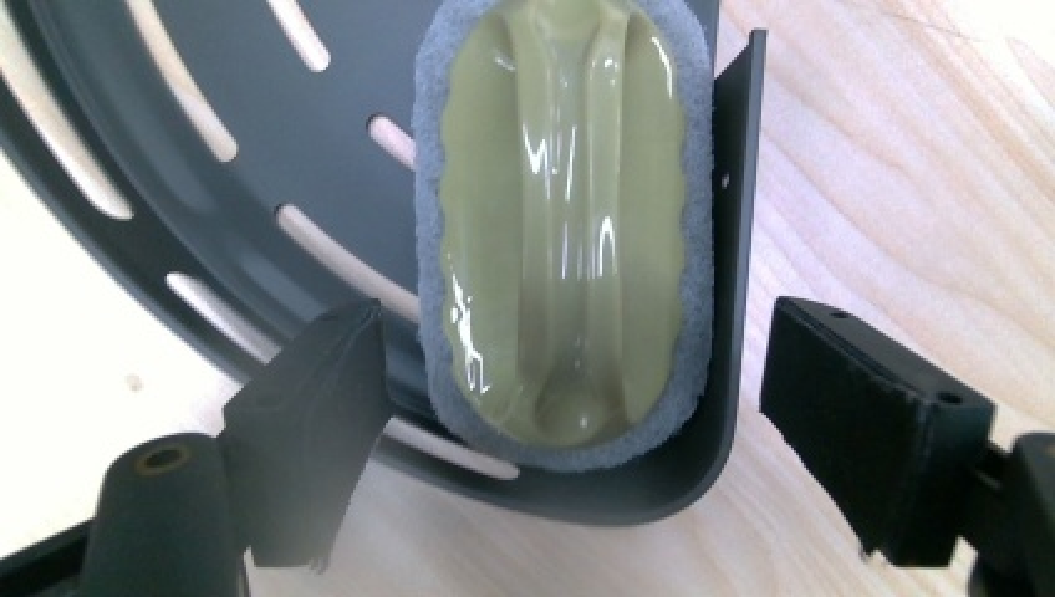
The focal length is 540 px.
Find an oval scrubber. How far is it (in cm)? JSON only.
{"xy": [561, 105], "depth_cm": 12.2}
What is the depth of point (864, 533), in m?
0.075
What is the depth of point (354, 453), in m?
0.084
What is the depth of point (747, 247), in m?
0.129
